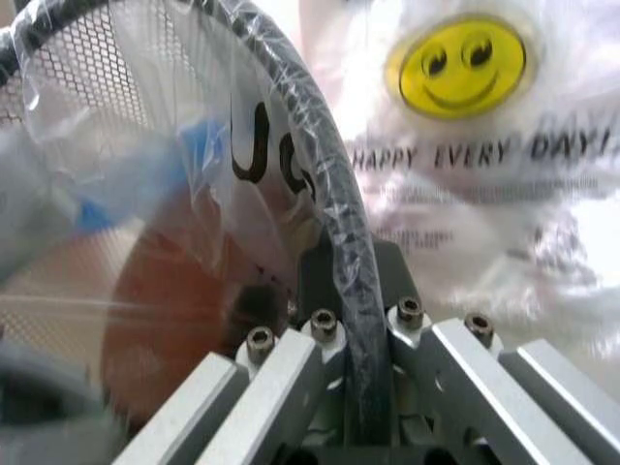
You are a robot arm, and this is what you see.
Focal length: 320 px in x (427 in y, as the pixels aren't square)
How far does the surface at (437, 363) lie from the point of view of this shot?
7.9 centimetres

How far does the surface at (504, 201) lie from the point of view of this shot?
26.3 centimetres

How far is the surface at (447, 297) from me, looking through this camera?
30.0 centimetres

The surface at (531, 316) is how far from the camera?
26.0 centimetres

